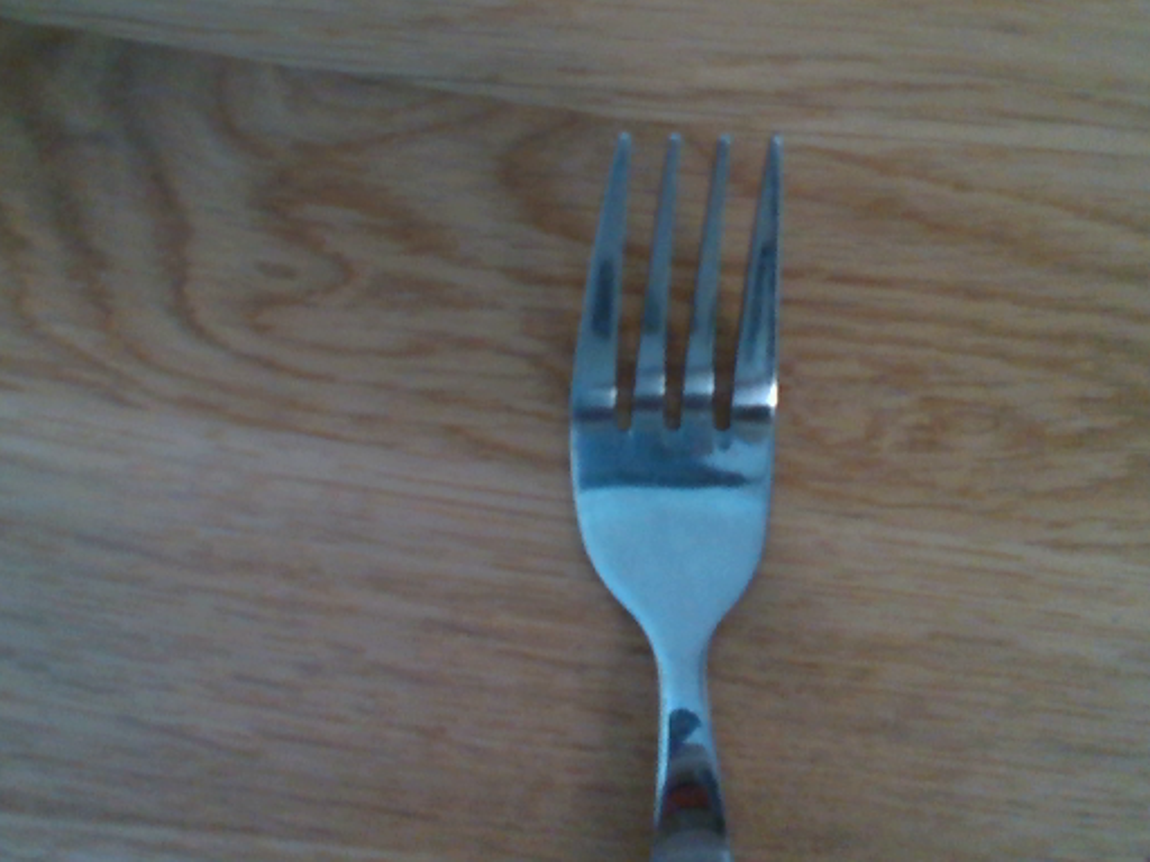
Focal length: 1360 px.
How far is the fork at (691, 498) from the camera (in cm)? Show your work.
Real size ≈ 2.5 cm
Edge pixels: (575, 495), (766, 500)
Size in the image = sqrt((766 - 575)^2 + (500 - 495)^2) = 191 px
Distance = focal length * real size / size in the image = 1360 * 2.5 / 191 = 17.8 cm
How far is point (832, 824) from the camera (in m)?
0.177
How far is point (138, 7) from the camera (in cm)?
19.4
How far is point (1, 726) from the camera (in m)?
0.179
